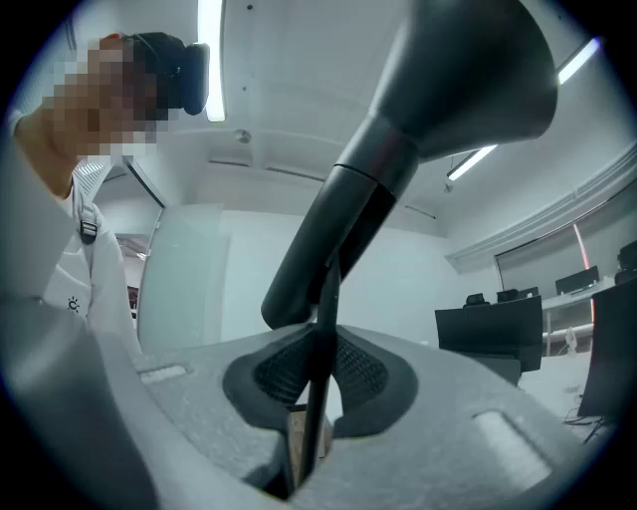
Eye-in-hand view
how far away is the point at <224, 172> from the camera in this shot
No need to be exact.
Roughly 228 cm
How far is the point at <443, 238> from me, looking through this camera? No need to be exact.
Roughly 299 cm
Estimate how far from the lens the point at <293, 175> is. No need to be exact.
Roughly 256 cm
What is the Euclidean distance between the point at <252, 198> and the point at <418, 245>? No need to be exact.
Roughly 311 cm
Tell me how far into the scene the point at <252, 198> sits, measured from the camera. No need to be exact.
Roughly 222 cm
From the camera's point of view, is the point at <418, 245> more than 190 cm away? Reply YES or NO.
YES
